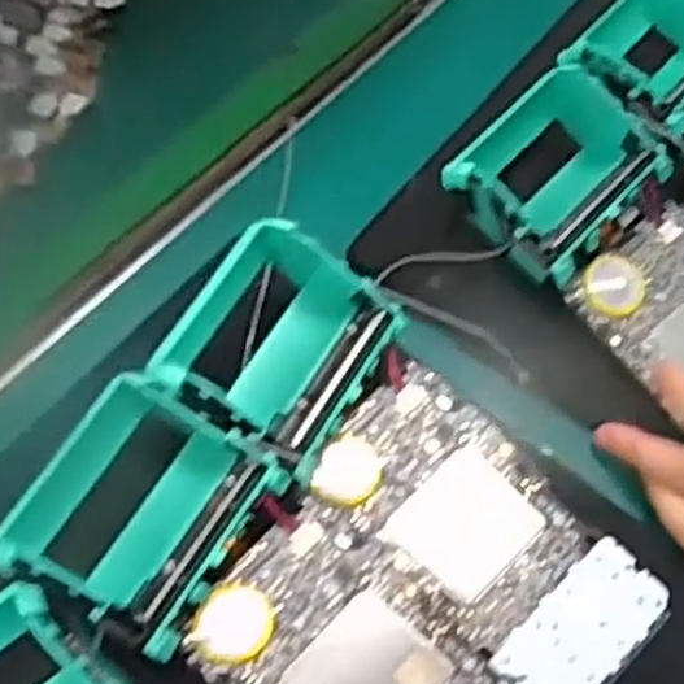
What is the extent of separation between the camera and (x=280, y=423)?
0.34 m

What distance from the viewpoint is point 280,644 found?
30.9 centimetres

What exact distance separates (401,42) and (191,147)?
0.12 metres

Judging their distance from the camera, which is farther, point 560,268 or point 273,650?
point 560,268

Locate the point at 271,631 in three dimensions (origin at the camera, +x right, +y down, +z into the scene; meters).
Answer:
(-0.022, 0.094, 0.311)

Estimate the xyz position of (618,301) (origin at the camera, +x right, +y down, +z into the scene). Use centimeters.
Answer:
(10.8, -1.6, 36.6)

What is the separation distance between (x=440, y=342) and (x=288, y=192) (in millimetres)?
88

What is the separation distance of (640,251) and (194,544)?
205mm

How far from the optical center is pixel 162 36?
43.0 centimetres

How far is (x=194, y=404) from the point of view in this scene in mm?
314

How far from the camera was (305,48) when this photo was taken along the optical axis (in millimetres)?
434

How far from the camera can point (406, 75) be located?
1.475 feet

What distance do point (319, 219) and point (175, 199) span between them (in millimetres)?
55

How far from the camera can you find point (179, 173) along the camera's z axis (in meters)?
0.41

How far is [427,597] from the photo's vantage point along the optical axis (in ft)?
1.05

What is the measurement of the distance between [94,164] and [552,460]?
20.9 cm

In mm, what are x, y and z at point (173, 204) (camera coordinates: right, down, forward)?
(-62, -51, 401)

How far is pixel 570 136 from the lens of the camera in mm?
407

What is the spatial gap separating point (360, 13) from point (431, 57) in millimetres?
36
